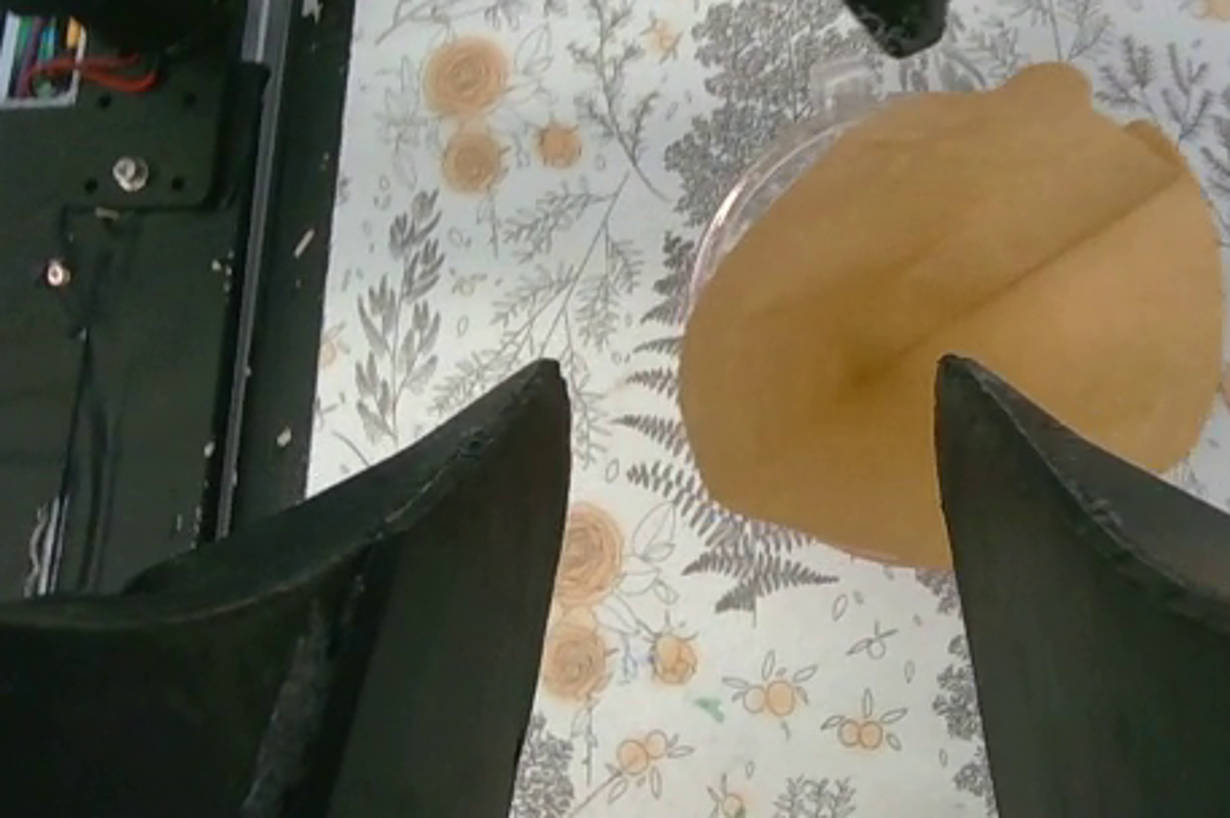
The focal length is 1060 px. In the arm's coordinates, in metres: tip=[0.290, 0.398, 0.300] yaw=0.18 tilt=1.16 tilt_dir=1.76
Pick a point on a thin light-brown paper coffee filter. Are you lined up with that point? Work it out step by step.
Thin light-brown paper coffee filter: at (1013, 230)
Where the gripper would land if lowered straight down: (758, 442)
Gap right in the image ≈ 0.058 m
Gap up in the image ≈ 0.049 m
Image right, in the arm's axes = (cos(yaw), sin(yaw)) = (cos(0.18), sin(0.18)) = (0.984, 0.179)
Image up, in the arm's axes = (-sin(yaw), cos(yaw)) = (-0.179, 0.984)
Move = gap right × image right + gap up × image up = 0.058 × (0.984, 0.179) + 0.049 × (-0.179, 0.984) = (0.048, 0.059) m
Target = tip + move = (0.290, 0.398) + (0.048, 0.059) = (0.338, 0.457) m
Distance to move = √(0.048² + 0.059²) = 0.076 m
Lined up (within 0.02 m)? 0.076 ≥ 0.02, so no
